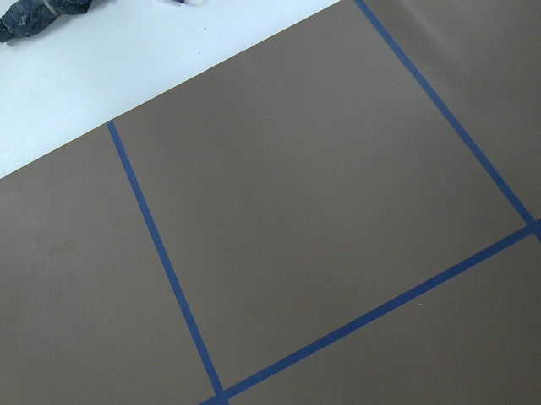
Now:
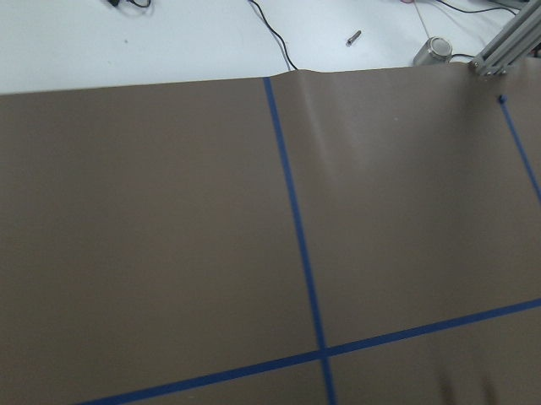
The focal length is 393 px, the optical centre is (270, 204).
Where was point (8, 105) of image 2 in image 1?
[144, 113]
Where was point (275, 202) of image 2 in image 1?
[414, 105]
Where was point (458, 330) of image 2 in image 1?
out of view
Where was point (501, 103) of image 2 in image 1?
out of view
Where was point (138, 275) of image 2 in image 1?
[314, 214]
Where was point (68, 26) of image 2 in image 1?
[153, 37]
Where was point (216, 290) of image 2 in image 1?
[392, 204]
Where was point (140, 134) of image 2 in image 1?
[262, 93]
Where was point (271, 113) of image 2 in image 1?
[374, 24]
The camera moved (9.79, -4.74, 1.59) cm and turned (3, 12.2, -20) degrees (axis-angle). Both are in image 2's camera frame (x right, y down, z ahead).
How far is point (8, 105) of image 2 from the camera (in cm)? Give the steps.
In image 1: (144, 113)
Lens distortion: small
With the camera's turn undone = (144, 113) rotated by (-3, -12.2, 20) degrees = (88, 72)
Parallax in x = 88 - 8 = 80 px
Pixels from centre = 88 - 270 = -182 px
Depth = (focal length × move right - pixels from centre × move ahead) / parallax = (393 × 9.79 - (-182) × 1.59) / 80 = (3847.47 - (-289.38)) / 80 = 4136.85 / 80 = 51.7 cm
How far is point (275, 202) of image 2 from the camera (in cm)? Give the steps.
In image 1: (414, 105)
Lens distortion: small
With the camera's turn undone = (414, 105) rotated by (-3, -12.2, 20) degrees = (345, 169)
Parallax in x = 345 - 275 = 70 px
Pixels from centre = 345 - 270 = 75 px
Depth = (focal length × move right - pixels from centre × move ahead) / parallax = (393 × 9.79 - 75 × 1.59) / 70 = (3847.47 - 119.25) / 70 = 3728.22 / 70 = 53.3 cm
